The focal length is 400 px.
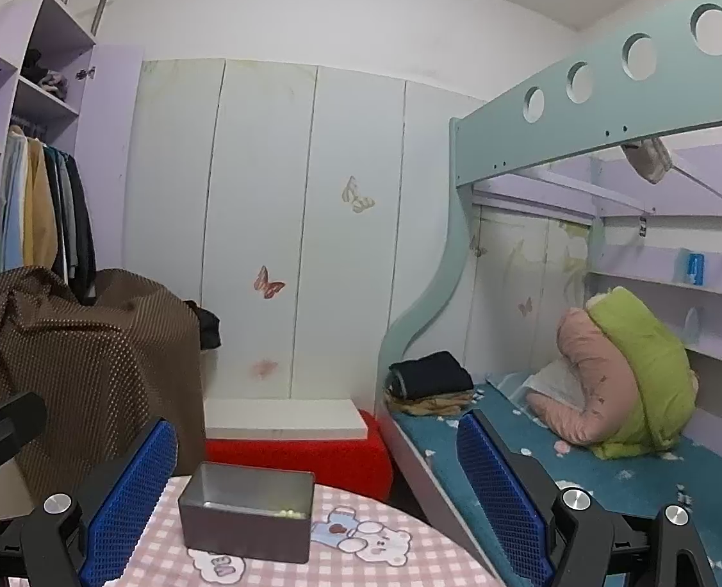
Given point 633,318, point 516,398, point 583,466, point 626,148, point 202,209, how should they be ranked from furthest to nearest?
point 516,398 → point 202,209 → point 633,318 → point 583,466 → point 626,148

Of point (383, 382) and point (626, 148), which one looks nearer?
point (626, 148)

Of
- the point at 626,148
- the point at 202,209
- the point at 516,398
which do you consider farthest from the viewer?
the point at 516,398

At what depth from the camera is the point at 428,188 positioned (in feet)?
5.631

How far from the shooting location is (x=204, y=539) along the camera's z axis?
34.9 centimetres

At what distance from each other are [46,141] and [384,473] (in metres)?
1.994

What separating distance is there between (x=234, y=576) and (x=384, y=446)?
1167mm

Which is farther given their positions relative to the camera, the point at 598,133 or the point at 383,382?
the point at 383,382

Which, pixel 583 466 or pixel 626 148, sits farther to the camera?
pixel 583 466

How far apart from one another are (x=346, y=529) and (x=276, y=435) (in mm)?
1006

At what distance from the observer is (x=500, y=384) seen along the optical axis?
179.0 cm

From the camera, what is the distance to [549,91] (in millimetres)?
987

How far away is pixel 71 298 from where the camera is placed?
1.078m

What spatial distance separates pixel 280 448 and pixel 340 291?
0.693 meters

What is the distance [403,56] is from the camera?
1643mm

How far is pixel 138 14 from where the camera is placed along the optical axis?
1320mm

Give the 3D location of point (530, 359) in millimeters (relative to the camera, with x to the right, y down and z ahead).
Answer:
(894, 327, 1922)

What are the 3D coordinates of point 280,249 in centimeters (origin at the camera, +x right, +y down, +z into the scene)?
(-32.7, -18.3, 160.8)

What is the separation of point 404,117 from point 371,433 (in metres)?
1.359

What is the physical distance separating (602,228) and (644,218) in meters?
0.347

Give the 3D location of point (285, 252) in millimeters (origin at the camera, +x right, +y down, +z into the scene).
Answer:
(-309, -169, 1613)

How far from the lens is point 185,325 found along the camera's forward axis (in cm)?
114.3

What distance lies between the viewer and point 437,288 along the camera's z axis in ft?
5.741
